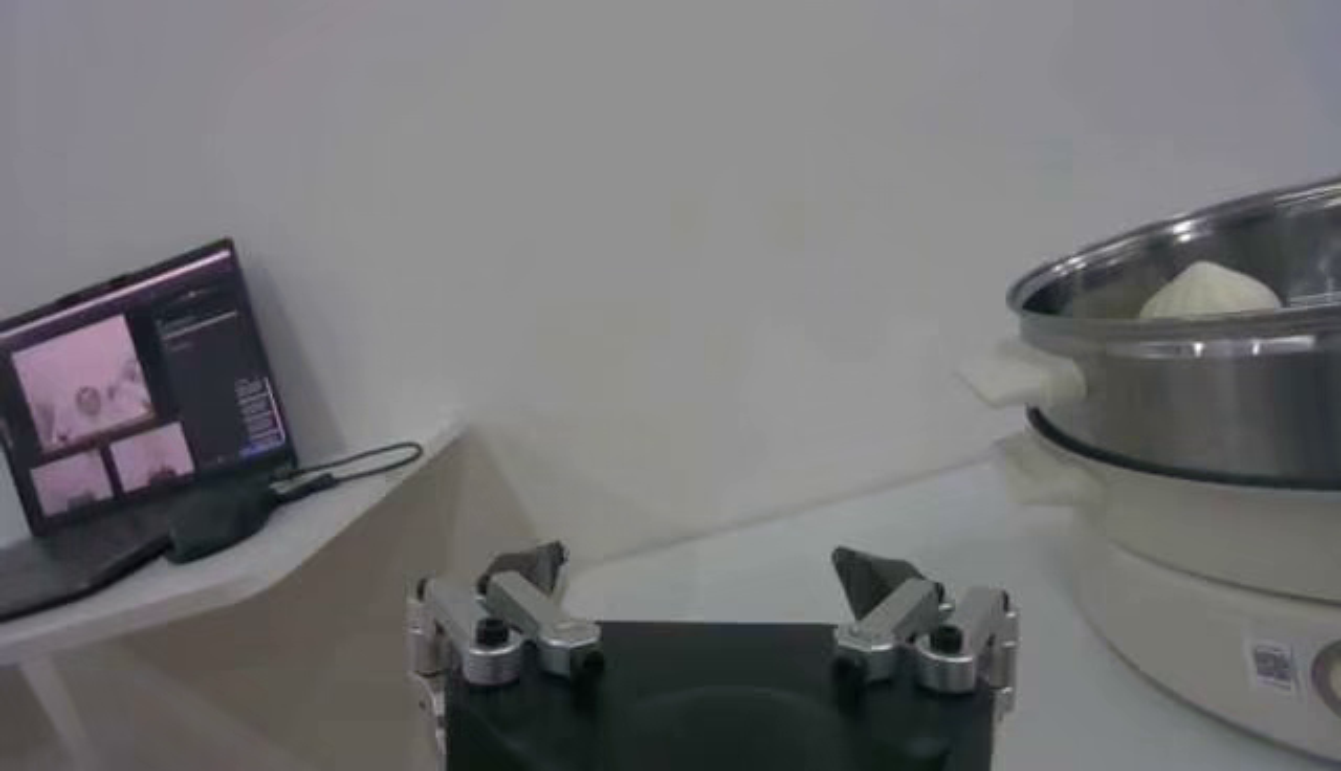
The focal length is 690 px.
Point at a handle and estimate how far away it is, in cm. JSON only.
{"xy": [1017, 376], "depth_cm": 35.9}
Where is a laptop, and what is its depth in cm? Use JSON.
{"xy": [141, 415], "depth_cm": 75.8}
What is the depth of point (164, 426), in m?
0.75
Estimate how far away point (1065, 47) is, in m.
0.62
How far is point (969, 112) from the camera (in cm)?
64.5
